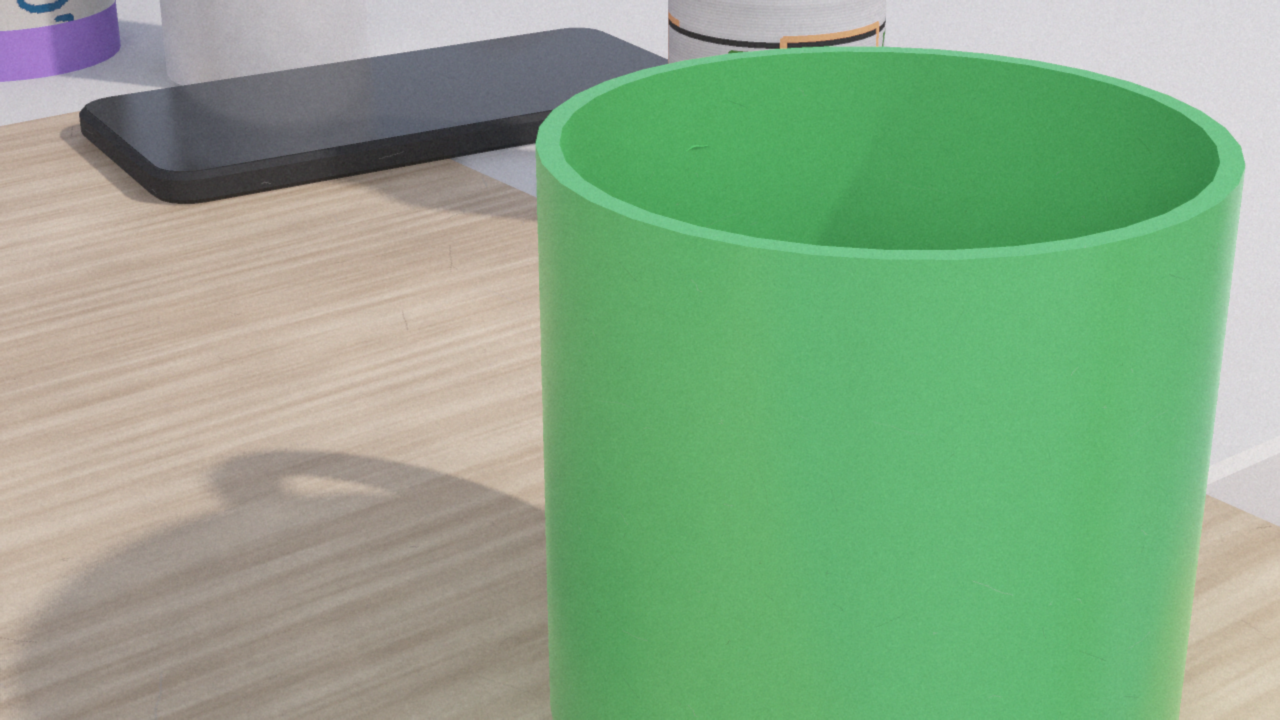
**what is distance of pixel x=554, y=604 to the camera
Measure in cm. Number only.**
27.2

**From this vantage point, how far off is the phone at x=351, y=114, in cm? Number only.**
52.9

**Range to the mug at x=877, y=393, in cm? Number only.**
22.3

